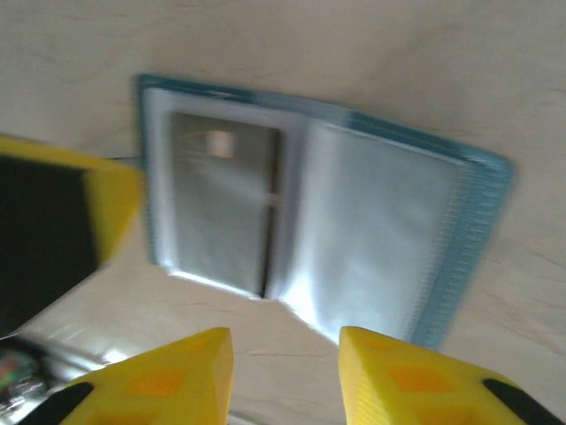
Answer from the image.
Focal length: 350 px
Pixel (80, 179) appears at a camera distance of one hundred nine millimetres.
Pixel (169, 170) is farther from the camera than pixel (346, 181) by twenty-five millimetres.
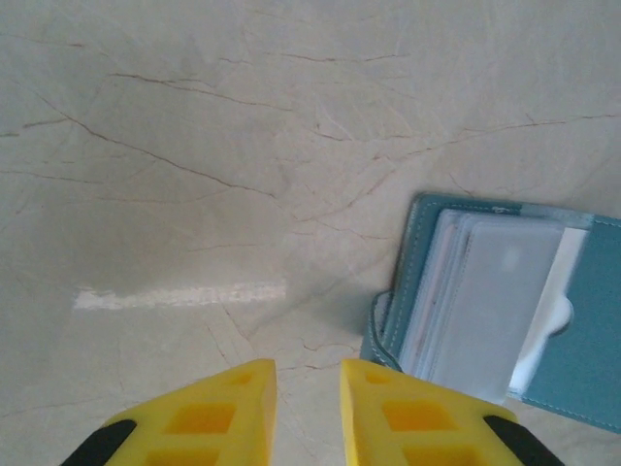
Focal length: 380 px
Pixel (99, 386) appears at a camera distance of one hundred twenty-one millimetres.
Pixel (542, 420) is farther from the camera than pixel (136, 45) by one hundred forty-nine millimetres.
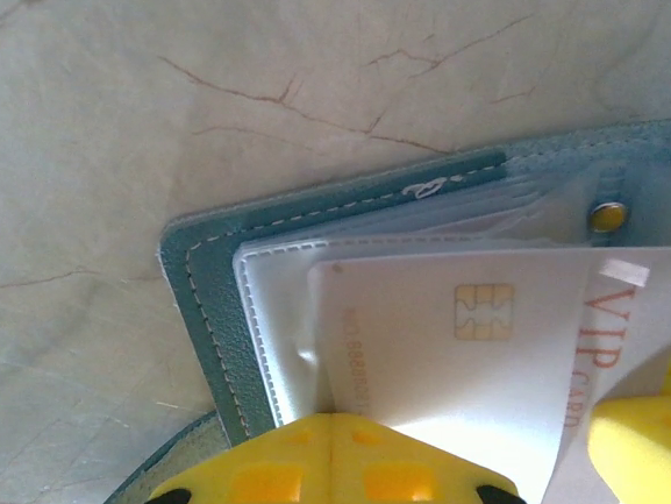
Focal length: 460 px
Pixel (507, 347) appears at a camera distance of seventy-nine millimetres.
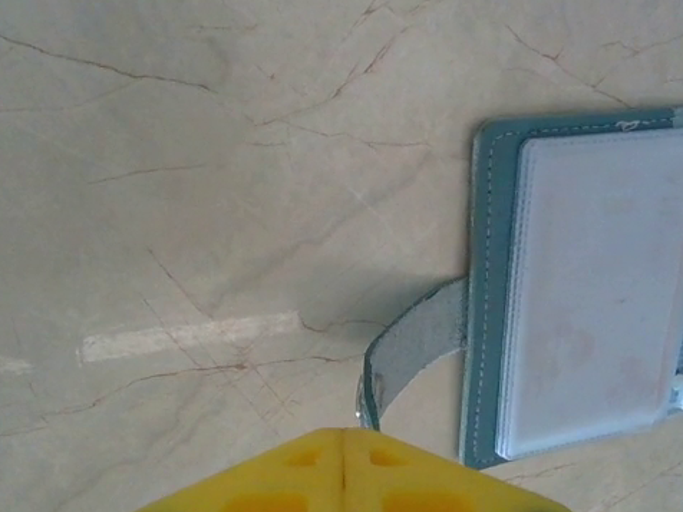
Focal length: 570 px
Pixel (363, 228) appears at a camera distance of one hundred thirty-nine millimetres.
